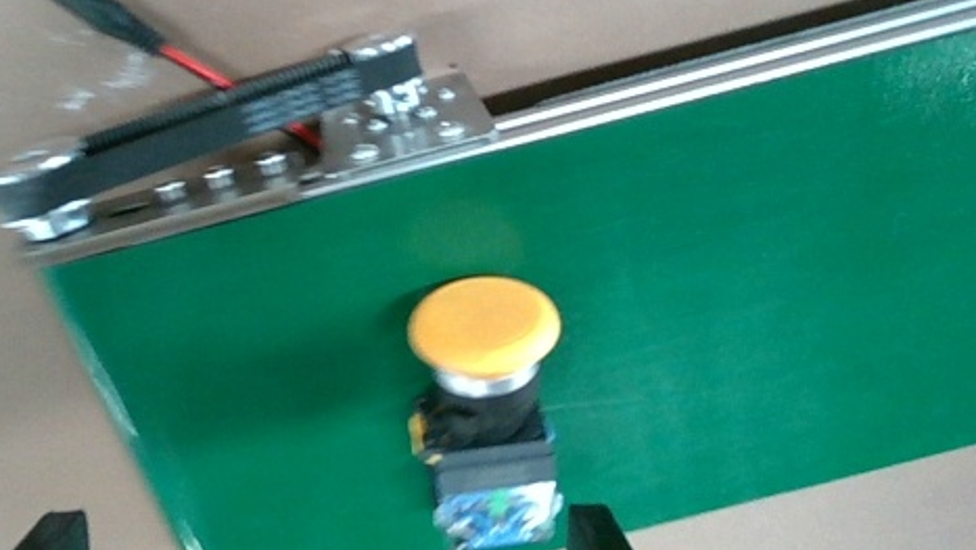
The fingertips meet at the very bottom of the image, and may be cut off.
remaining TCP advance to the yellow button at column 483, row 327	2.4 inches
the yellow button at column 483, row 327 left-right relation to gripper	right
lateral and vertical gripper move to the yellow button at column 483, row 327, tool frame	1.5 inches to the right, 1.1 inches up
